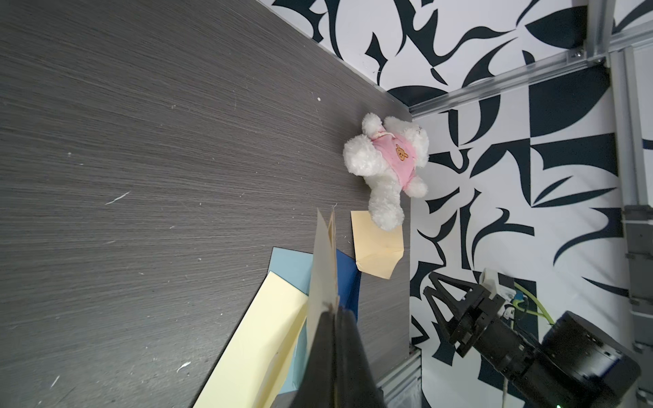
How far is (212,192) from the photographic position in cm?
32.7

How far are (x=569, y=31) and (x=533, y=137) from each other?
0.690 feet

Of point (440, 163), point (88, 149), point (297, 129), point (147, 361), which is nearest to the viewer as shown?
point (88, 149)

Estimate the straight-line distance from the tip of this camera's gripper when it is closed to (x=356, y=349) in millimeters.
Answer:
25

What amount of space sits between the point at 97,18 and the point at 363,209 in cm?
51.2

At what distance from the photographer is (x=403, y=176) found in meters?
0.532

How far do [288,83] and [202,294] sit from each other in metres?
0.362

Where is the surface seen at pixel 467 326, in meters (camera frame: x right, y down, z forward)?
(0.193, 0.175, 0.327)

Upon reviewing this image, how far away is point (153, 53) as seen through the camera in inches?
11.35

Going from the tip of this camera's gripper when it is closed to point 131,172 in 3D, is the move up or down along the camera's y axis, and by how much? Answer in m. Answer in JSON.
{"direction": "up", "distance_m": 0.077}

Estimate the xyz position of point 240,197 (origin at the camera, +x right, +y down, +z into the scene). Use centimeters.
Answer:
(-14.3, 0.2, 35.5)

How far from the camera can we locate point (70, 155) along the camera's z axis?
235mm

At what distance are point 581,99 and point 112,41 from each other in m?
0.865

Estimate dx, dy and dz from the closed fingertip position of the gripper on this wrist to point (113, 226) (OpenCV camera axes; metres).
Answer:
(-0.245, -0.018, 0.160)

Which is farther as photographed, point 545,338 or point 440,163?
point 440,163

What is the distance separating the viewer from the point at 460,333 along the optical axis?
0.337 m

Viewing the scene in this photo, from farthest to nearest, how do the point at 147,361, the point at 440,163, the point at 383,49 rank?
1. the point at 440,163
2. the point at 383,49
3. the point at 147,361

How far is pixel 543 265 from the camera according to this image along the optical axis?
54.1 cm

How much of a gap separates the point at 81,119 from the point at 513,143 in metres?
0.834

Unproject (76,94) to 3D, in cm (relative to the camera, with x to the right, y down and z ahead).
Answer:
(-27.0, -10.0, 24.0)

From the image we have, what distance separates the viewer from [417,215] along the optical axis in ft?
2.567

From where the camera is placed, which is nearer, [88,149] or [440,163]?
[88,149]

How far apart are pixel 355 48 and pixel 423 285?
26.88 inches

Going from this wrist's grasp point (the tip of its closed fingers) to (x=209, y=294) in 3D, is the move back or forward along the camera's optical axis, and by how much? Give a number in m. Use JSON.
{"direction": "forward", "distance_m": 0.224}

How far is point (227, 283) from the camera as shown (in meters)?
0.335

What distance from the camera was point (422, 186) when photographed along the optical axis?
1.790ft

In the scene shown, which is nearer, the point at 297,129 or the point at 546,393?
the point at 546,393
